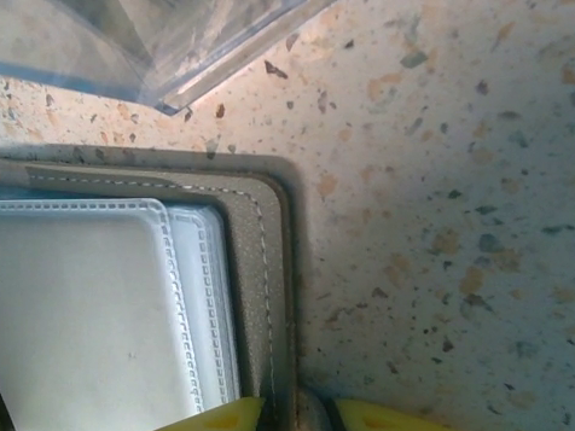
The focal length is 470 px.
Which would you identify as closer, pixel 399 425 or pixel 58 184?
pixel 399 425

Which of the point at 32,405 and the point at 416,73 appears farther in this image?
the point at 32,405

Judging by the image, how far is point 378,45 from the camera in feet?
0.217

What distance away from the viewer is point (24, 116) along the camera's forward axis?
0.331 ft

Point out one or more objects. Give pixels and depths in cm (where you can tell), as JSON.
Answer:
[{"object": "card holder", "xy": [257, 227], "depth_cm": 8.0}, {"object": "clear box", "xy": [231, 52]}]

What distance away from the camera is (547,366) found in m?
0.069

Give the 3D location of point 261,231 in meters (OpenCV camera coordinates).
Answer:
(-0.004, 0.003, 0.080)

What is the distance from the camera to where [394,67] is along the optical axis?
0.066 metres

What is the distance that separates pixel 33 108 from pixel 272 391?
7.6cm

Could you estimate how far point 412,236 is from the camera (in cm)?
7.2

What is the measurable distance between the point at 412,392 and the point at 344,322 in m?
0.017

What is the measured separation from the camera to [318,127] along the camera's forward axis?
73 millimetres

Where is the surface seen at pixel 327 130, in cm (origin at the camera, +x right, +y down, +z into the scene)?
(0.6, -1.3, 7.3)

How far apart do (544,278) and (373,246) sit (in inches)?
0.97

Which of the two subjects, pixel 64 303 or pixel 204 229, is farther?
pixel 64 303

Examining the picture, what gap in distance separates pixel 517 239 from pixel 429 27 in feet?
0.102

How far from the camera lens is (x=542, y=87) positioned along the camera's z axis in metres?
0.059

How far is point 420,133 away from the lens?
0.220 feet
